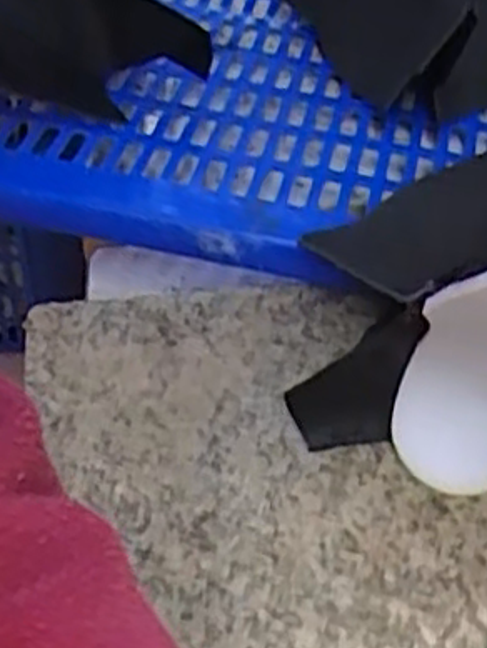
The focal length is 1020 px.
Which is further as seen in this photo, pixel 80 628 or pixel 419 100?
pixel 419 100

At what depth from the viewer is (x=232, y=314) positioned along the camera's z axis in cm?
43.2

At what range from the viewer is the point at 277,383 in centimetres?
41.1

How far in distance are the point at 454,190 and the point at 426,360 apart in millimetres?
105

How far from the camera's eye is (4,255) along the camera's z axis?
1099 millimetres

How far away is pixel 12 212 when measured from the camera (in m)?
0.455

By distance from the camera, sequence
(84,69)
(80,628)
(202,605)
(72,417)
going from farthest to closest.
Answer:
(84,69) > (72,417) > (202,605) > (80,628)

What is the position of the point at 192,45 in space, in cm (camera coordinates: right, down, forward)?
(-2.5, -13.7, 49.6)

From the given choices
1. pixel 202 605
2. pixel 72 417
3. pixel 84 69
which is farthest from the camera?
pixel 84 69

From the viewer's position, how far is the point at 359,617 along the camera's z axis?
1.159 ft

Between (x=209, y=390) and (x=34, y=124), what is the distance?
16.7 cm

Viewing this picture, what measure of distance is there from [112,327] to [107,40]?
153mm

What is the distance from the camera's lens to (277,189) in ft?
1.553

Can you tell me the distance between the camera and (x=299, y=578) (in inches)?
14.24

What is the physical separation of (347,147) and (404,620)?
23.8 cm

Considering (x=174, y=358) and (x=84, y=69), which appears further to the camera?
(x=84, y=69)

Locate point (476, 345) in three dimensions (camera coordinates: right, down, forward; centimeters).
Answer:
(8.1, 0.7, 35.3)

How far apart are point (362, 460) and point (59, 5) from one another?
0.835ft

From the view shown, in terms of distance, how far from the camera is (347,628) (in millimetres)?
350

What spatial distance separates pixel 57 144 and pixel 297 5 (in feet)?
0.566

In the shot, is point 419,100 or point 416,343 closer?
point 416,343

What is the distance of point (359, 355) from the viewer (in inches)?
14.85

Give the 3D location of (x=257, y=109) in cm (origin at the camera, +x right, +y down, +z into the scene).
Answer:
(0.7, -11.0, 51.8)
